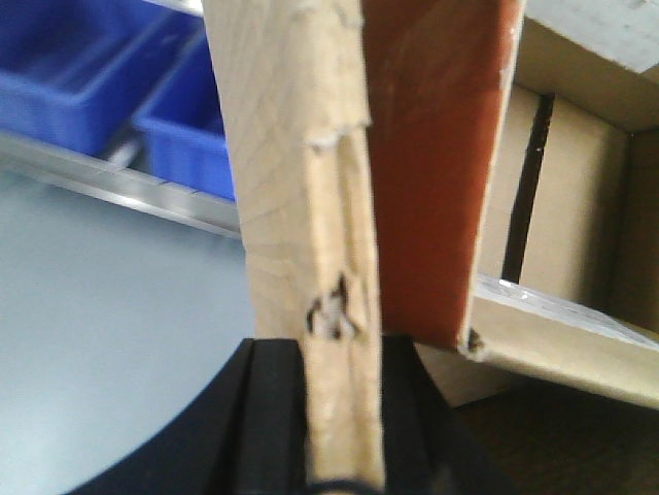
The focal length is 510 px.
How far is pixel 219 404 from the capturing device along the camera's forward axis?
0.081m

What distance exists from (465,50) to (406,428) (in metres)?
0.082

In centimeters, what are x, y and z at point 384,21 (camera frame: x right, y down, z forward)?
(2.1, -6.3, 15.8)

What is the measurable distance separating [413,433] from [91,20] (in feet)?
3.905

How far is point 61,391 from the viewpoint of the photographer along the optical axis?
98.7 cm

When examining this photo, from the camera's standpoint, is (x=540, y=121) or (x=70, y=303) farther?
(x=70, y=303)

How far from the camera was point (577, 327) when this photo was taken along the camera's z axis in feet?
0.583

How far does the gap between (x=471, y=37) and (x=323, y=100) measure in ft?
0.168

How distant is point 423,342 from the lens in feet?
0.426

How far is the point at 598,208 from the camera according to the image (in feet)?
1.208

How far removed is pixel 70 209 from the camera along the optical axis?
1.038 m

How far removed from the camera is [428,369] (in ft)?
0.809

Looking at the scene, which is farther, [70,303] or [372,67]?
[70,303]

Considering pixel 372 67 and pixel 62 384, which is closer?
pixel 372 67

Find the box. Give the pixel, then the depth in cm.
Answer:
(293, 155), 9.2 cm

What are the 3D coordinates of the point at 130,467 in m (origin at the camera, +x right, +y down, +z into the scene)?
(-0.025, 0.032, 0.067)

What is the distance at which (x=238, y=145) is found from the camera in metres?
0.184

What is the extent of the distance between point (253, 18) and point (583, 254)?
12.41 inches
